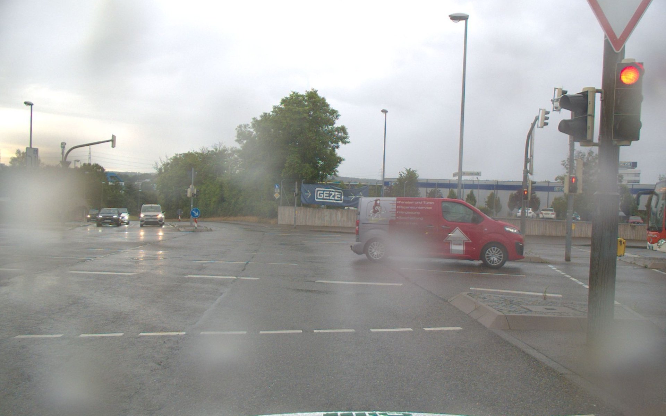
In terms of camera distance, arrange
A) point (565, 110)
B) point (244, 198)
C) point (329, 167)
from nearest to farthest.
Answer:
point (565, 110)
point (329, 167)
point (244, 198)

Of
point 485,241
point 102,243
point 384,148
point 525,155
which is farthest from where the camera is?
point 384,148

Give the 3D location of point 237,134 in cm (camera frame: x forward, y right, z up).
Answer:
(5768, -1045, 689)

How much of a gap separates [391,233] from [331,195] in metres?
27.3

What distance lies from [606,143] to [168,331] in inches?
220

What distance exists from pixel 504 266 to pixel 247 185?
5300 cm

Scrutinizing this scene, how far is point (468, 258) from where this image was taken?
51.1ft

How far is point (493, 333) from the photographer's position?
6.83 m

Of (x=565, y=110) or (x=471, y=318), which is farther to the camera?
(x=471, y=318)

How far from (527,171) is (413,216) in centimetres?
1771

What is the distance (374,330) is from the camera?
22.9 ft

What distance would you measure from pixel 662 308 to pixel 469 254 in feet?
21.1

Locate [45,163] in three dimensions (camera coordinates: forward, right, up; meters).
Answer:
(38.09, -19.94, 2.65)

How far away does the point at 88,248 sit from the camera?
68.0ft

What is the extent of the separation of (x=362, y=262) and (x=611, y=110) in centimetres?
1026

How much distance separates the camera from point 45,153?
38052mm

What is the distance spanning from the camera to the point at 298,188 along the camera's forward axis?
1962 inches

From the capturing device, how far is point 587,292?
11205 millimetres

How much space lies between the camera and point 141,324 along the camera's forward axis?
24.0 feet

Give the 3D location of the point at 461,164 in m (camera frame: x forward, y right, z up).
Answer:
(19.95, 4.39, 1.35)

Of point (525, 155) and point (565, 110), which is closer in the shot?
point (565, 110)

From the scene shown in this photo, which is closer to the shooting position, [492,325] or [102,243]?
[492,325]

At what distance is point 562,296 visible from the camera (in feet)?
33.5
